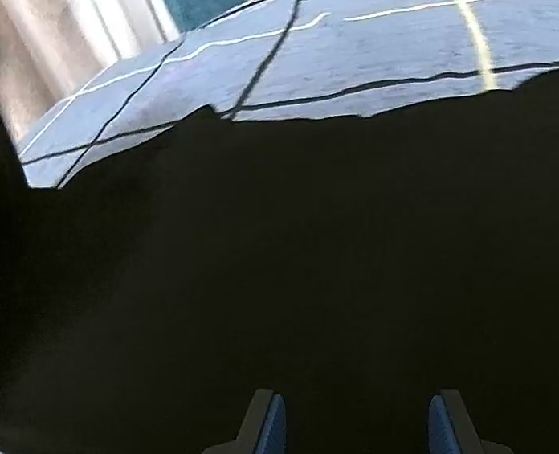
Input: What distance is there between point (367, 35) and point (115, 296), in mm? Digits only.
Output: 269
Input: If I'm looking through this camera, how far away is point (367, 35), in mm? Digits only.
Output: 361
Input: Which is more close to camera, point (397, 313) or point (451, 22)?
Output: point (397, 313)
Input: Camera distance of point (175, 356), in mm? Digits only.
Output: 184
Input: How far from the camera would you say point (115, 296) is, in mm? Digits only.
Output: 221
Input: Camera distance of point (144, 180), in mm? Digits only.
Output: 283
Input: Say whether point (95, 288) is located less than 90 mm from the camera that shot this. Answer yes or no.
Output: No
